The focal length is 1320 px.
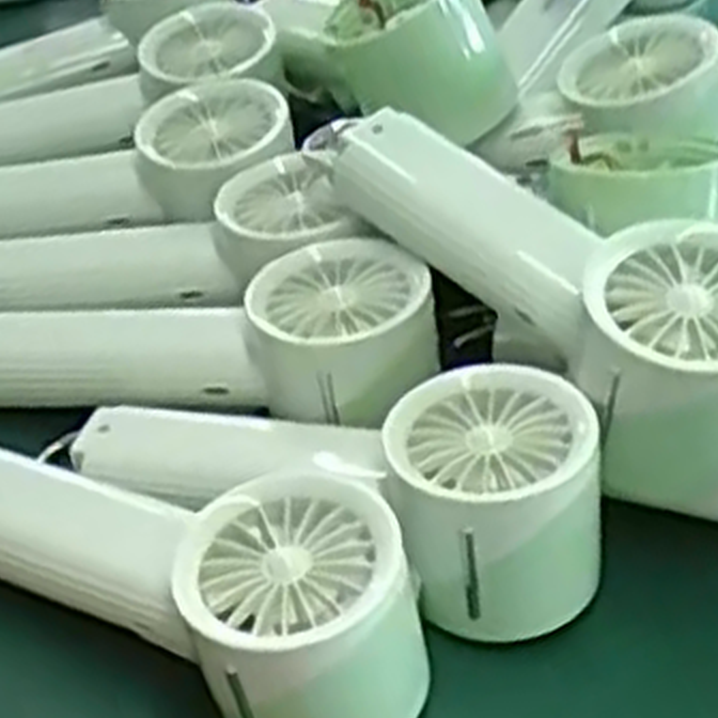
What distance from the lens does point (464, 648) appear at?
0.405m

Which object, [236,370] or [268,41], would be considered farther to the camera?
[268,41]

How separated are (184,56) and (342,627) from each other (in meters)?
0.344

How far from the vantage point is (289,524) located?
0.369m

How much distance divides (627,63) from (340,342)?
0.188m

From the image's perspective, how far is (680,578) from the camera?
41.7cm

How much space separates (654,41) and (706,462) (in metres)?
0.205

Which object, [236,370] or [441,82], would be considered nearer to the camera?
[236,370]

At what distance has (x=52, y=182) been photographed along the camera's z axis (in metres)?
0.563

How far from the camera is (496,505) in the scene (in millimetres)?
371

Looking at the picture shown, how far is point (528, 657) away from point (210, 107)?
10.63 inches

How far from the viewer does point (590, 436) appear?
0.377m

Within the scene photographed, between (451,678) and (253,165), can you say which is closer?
(451,678)

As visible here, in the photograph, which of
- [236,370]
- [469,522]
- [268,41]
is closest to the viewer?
[469,522]

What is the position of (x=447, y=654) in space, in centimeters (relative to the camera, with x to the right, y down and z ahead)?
(2.7, 9.1, 40.5)

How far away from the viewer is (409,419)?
1.330 feet

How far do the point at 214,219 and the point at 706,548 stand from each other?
8.45 inches

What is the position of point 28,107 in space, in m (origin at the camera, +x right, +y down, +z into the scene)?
(-0.156, -0.119, 0.622)

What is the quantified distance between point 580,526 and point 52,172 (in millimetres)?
298

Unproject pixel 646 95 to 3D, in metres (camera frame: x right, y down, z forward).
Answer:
(0.108, -0.099, 0.510)

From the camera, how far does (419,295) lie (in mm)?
435

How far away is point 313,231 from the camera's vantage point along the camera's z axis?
1.570 ft

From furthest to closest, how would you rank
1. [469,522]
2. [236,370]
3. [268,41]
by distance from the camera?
[268,41], [236,370], [469,522]
